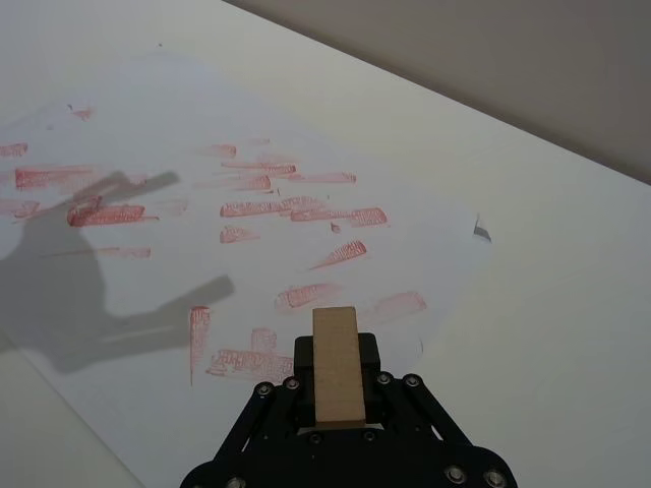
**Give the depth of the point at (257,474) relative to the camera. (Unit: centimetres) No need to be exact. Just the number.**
10

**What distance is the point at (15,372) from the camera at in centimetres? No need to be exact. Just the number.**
18

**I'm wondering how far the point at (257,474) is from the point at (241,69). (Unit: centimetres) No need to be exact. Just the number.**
29

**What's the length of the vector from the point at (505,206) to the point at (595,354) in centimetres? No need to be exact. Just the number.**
10

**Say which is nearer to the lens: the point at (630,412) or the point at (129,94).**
point at (630,412)

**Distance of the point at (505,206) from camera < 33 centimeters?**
Yes

